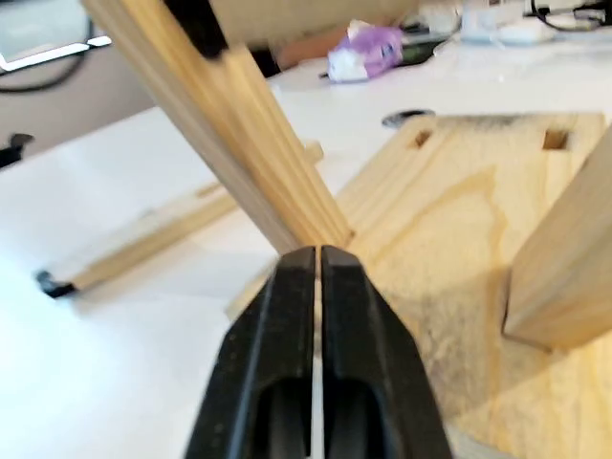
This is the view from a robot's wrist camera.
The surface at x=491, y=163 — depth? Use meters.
0.164m.
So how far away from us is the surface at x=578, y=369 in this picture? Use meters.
Its depth is about 0.082m.
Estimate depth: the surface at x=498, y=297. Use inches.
4.0in from the camera.
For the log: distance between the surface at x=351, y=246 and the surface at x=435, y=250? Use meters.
~0.039m
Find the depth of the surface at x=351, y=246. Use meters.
It's 0.145m away.
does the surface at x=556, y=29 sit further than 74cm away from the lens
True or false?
false
